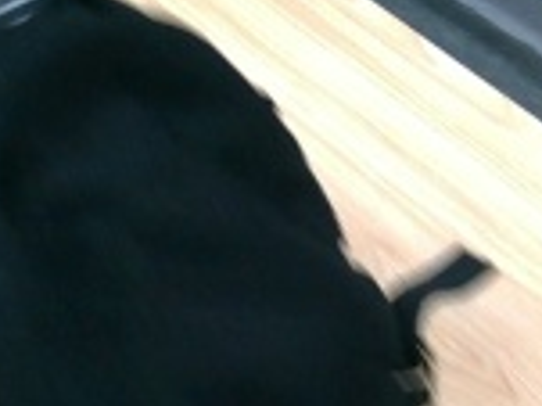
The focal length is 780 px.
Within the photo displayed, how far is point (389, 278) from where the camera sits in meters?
0.461

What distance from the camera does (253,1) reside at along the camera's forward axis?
60.7 centimetres

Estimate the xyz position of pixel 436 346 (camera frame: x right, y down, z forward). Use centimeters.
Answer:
(9.3, 8.1, 43.5)

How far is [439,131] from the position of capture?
0.543 meters

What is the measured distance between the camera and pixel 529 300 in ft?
1.518

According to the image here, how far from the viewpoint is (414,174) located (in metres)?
0.515

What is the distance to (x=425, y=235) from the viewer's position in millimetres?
485

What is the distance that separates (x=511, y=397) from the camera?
0.421 m

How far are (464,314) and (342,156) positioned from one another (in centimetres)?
13.3

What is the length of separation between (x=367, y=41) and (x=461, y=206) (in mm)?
159

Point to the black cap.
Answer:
[123, 375]

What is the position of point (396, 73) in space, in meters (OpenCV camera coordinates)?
(0.090, -0.091, 0.574)

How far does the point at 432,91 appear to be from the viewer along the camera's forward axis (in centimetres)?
56.7
